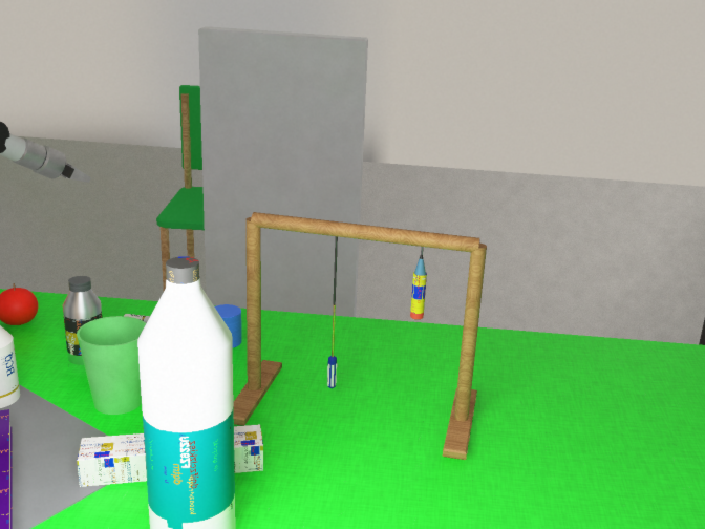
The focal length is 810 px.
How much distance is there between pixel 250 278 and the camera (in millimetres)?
1068

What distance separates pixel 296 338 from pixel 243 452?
360 mm

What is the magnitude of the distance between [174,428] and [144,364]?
0.068 metres

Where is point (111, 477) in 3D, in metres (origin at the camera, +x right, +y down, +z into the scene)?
(-0.275, 0.243, 0.943)

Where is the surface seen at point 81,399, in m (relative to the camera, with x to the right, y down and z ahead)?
(-0.366, 0.182, 1.117)

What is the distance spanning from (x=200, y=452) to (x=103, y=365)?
0.310 metres

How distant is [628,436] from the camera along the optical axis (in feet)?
3.523

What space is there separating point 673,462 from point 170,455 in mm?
633

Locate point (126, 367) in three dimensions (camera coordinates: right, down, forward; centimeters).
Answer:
(-28.9, 13.3, 105.7)

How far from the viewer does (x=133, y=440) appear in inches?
37.98

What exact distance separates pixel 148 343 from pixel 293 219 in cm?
31.7

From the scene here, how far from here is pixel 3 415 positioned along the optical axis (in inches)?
40.37

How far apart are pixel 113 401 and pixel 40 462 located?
4.85 inches

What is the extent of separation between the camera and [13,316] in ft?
4.211

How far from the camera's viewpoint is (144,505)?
3.008 ft

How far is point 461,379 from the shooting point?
1.052 metres

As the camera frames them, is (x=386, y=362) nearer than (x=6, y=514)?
No

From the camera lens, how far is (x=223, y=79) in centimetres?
224.2

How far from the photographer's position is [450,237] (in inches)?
38.96
